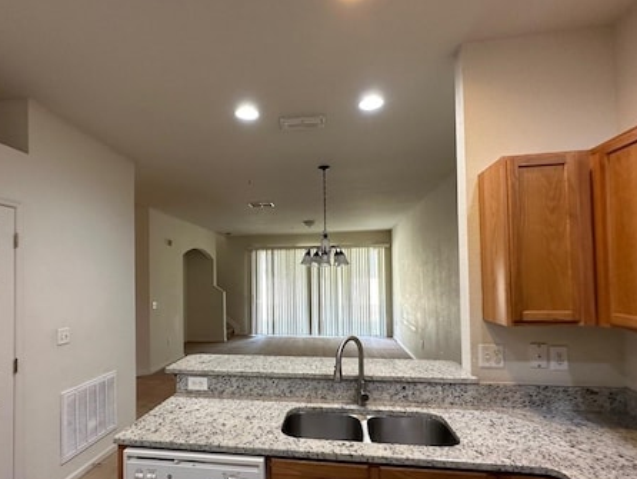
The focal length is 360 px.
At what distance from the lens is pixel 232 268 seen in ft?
31.3

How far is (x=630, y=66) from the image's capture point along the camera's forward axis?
78.5 inches

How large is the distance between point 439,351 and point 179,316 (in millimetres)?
4619

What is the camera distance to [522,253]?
5.73 ft

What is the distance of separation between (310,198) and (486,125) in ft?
11.6

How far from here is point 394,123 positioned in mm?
3076

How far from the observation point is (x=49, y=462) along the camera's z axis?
2.22m

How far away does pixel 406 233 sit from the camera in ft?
24.2

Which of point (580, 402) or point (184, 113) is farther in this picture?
point (184, 113)

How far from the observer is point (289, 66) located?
7.19 feet

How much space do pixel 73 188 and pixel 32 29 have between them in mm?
1276

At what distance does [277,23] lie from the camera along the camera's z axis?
1832 mm

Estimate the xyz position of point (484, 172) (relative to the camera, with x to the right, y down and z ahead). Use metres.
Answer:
(0.83, -0.33, 1.98)

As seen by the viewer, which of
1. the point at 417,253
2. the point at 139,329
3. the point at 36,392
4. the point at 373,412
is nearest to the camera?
the point at 373,412

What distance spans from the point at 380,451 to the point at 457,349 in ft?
10.6

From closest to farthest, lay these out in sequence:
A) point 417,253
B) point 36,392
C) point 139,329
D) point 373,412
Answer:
point 373,412, point 36,392, point 139,329, point 417,253

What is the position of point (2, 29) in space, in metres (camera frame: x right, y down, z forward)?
(-1.57, -1.03, 1.69)

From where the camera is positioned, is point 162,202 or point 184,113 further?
point 162,202

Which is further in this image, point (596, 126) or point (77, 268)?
point (77, 268)

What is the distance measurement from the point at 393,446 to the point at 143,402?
154 inches

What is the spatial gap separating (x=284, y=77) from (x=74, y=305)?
231 centimetres

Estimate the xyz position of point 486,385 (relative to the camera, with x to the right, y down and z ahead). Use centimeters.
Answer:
(85, 77, 190)

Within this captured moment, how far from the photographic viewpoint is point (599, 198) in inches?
67.0
